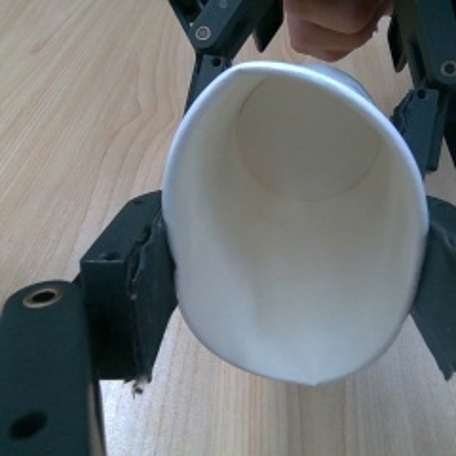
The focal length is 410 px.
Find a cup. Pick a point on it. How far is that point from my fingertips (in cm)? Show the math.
Where the fingertips would meet: at (297, 235), depth ~ 11.2 cm
Cup: at (295, 213), depth ~ 11.8 cm
Ahead = object depth - fingertip depth = 11.8 - 11.2 = 0.6 cm
Right of the fingertips ~ 0.0 cm
Down from the fingertips ~ -0.6 cm
Total distance = sqrt(ahead**2 + right**2 + down**2) = sqrt(0.6**2 + 0.0**2 + (-0.6)**2) = 0.8 cm
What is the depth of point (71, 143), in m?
0.278
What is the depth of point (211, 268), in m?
0.101
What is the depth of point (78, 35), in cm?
36.6
